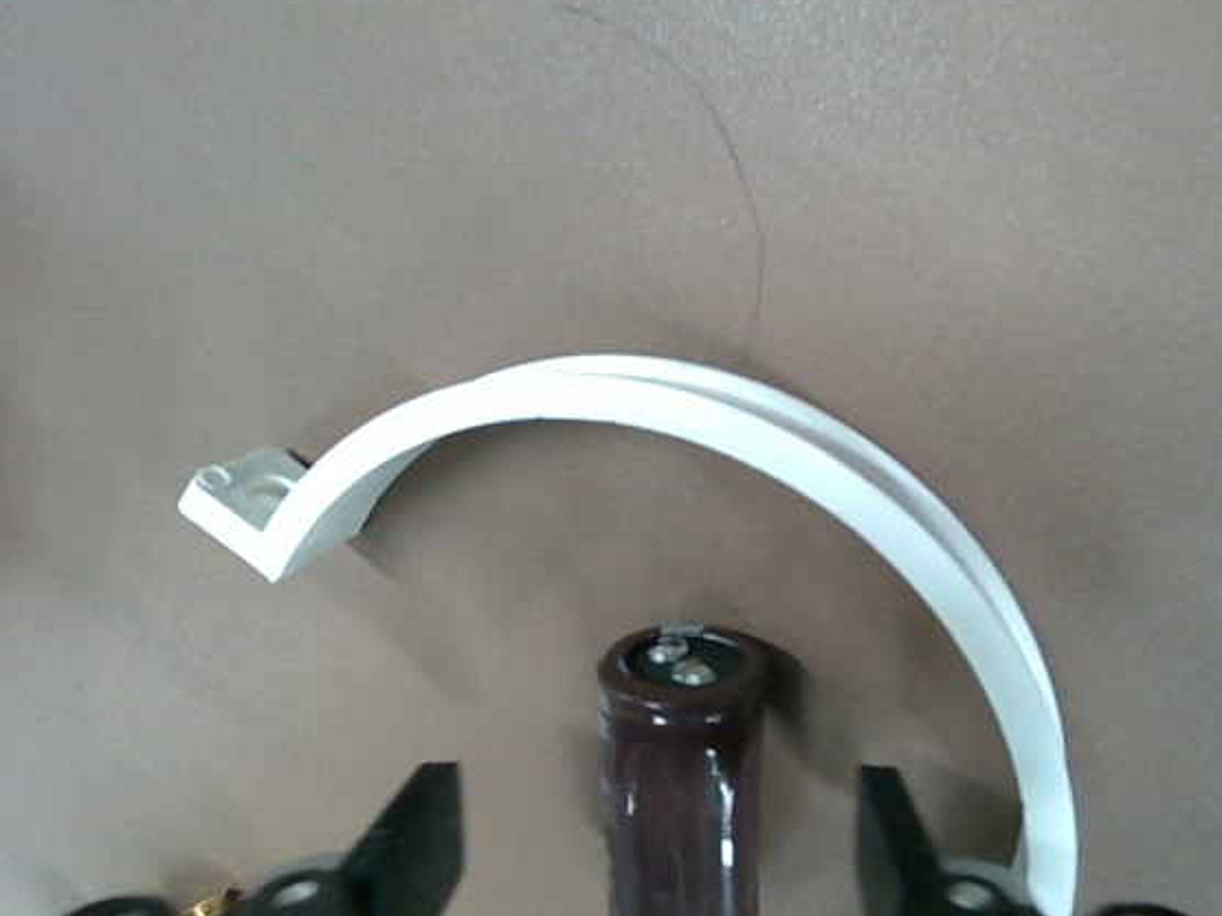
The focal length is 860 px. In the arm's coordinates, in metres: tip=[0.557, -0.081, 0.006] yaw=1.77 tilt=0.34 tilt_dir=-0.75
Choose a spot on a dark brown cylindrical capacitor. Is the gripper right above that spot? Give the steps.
Dark brown cylindrical capacitor: pixel (682, 684)
Spot straight below the gripper: (656, 827)
Error right in the picture ≈ 0.008 m
Error up in the picture ≈ 0.035 m
Picture right, in the arm's axes = (cos(yaw), sin(yaw)) = (cos(1.77), sin(1.77)) = (-0.198, 0.980)
Picture up, in the arm's axes = (-sin(yaw), cos(yaw)) = (-0.980, -0.198)
Move = error right × picture right + error up × picture up = 0.008 × (-0.198, 0.980) + 0.035 × (-0.980, -0.198) = (-0.036, 0.001) m
Goal = tip + move = (0.557, -0.081) + (-0.036, 0.001) = (0.521, -0.080) m
Length of the move = √((-0.036)² + 0.001²) = 0.036 m
Lined up (within 0.02 m)? 0.036 ≥ 0.02, so no
